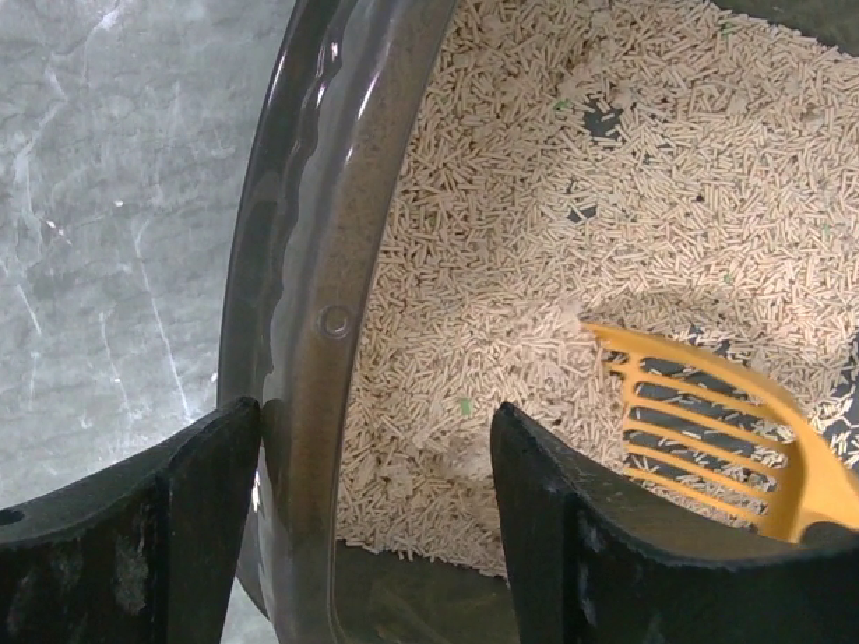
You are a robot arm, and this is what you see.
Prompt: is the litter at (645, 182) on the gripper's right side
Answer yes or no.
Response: Yes

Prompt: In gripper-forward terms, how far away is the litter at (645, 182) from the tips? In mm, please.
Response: About 115 millimeters along the axis.

